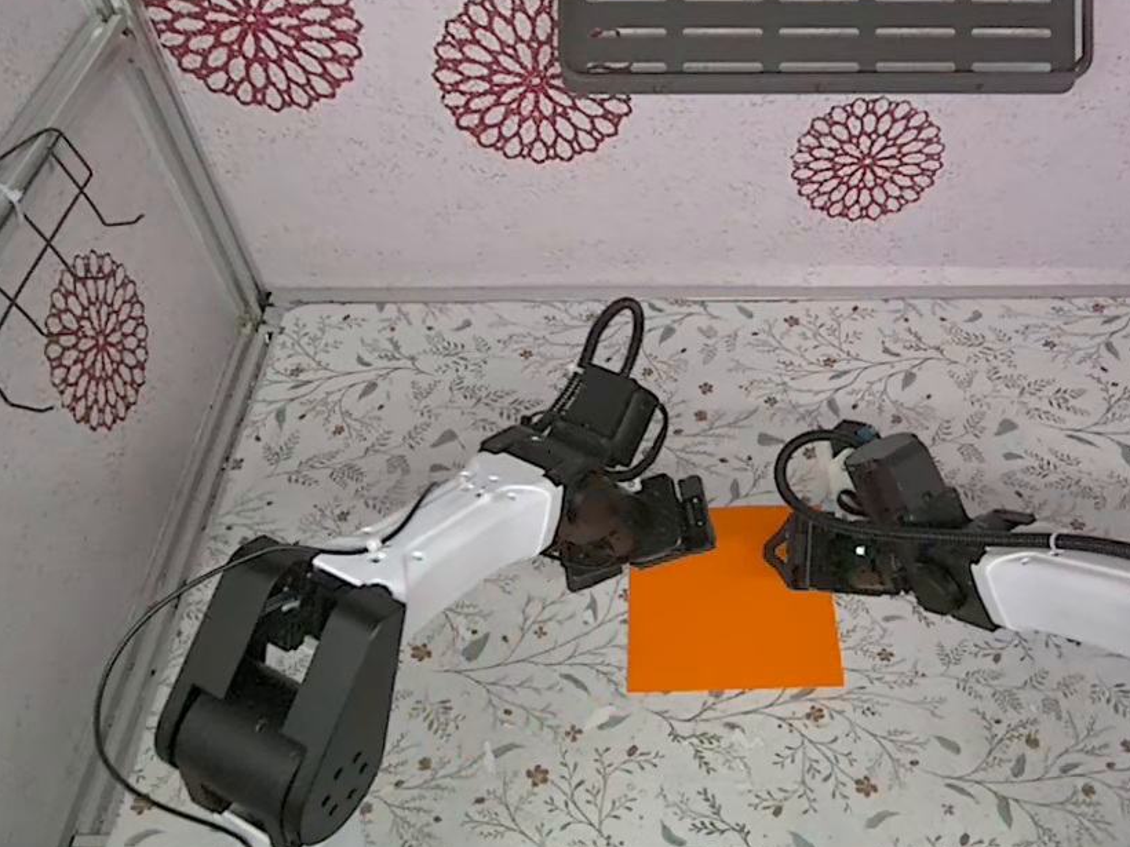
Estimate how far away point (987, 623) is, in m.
0.691
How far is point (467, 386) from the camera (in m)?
1.154
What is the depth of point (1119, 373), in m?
1.171
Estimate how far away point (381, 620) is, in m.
0.487
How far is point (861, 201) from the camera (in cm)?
119.7
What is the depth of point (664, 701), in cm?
91.6
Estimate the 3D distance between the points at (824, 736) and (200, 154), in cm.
87.9
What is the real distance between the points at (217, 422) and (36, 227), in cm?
40.1
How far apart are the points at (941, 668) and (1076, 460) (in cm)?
29.6
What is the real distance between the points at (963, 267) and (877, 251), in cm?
11.5
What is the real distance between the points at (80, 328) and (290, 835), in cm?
64.7
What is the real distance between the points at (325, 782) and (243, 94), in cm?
81.7
